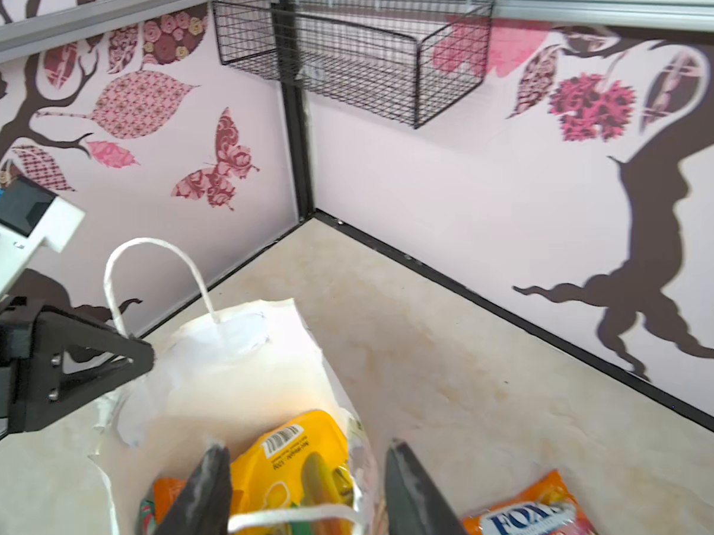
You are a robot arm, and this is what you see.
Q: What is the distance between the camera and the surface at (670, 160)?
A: approximately 0.486 metres
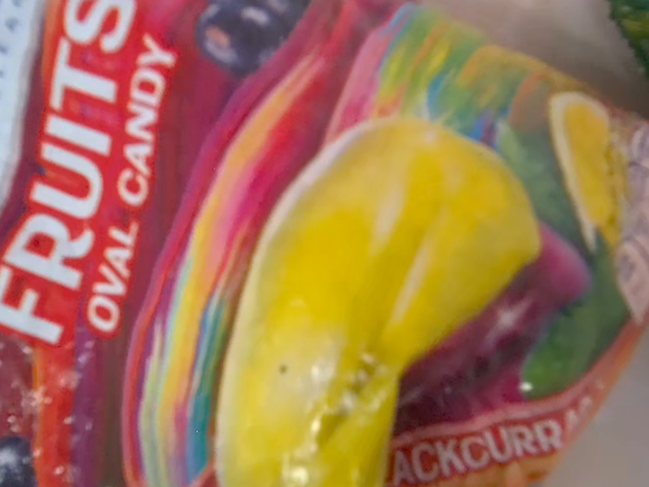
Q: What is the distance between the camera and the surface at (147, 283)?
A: approximately 0.072 metres
